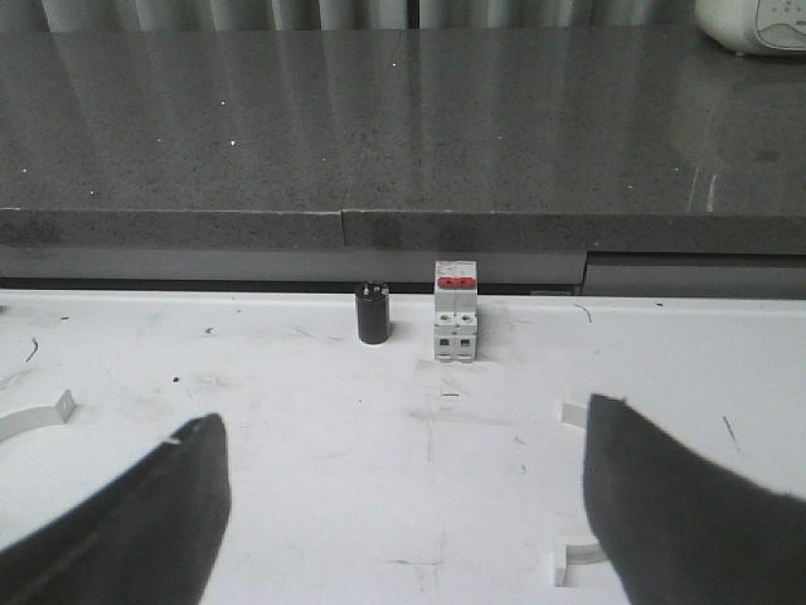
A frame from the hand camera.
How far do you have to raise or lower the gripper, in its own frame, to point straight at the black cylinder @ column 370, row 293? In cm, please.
Down by 11.9 centimeters.
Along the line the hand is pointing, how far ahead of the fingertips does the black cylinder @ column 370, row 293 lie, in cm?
39.6 centimeters.
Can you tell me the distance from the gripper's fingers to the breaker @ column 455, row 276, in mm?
397 millimeters.
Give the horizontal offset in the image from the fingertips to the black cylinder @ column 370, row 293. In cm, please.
Left by 3.0 centimeters.
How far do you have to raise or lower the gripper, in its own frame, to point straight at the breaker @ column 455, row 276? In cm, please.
Down by 9.9 centimeters.
